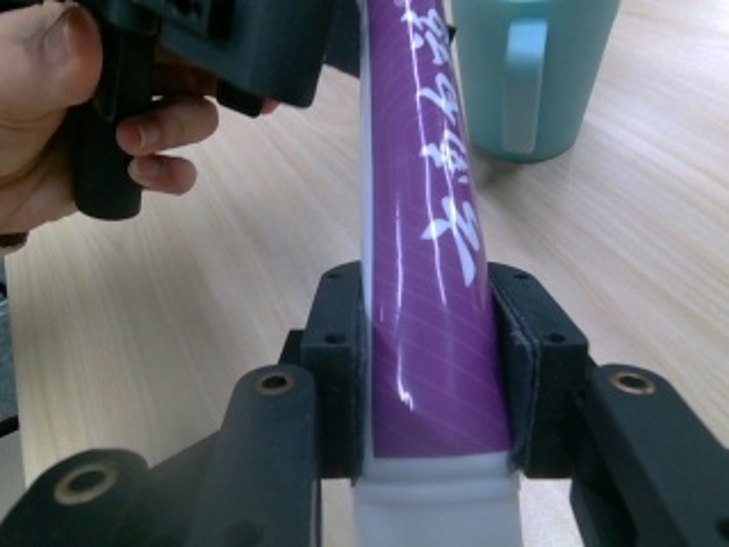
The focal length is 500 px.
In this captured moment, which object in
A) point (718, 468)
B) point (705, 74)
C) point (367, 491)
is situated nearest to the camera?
point (718, 468)

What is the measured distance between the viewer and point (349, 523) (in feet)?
0.624

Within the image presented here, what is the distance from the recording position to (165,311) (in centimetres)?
27.3

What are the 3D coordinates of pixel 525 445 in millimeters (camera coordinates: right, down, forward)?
(25, 27, 77)

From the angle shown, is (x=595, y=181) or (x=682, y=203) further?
(x=595, y=181)

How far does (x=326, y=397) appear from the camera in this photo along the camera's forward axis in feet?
0.239

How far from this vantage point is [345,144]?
1.110ft

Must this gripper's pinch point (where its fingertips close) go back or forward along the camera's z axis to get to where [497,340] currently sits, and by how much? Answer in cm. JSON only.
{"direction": "back", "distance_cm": 2.7}

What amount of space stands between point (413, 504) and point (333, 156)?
284mm

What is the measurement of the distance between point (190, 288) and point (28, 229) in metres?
0.092

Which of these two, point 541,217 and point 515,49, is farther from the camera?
point 541,217

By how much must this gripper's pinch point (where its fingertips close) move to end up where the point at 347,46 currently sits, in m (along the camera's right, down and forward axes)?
(-0.017, -0.075, 0.037)

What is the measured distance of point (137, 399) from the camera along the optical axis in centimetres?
23.9

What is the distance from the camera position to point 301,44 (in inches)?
3.85

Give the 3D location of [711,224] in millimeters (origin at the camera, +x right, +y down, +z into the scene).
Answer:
(177, -25, 245)

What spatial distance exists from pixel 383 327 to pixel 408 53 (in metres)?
0.060

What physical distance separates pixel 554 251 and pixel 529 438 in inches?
7.63

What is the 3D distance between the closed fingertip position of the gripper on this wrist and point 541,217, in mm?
181

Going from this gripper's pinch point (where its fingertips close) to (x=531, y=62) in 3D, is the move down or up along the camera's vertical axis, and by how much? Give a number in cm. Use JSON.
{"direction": "up", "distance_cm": 9.8}

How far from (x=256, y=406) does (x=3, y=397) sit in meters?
1.436

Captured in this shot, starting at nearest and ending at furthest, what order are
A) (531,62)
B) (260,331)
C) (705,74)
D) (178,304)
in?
(531,62)
(260,331)
(178,304)
(705,74)

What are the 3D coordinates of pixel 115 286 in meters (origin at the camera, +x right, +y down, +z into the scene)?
(-0.145, 0.007, 0.293)

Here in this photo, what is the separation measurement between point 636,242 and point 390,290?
0.694 feet

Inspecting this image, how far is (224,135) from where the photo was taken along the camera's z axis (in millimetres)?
374

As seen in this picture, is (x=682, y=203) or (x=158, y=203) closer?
(x=682, y=203)

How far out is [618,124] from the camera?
0.996ft

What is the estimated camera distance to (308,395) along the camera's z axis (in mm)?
66
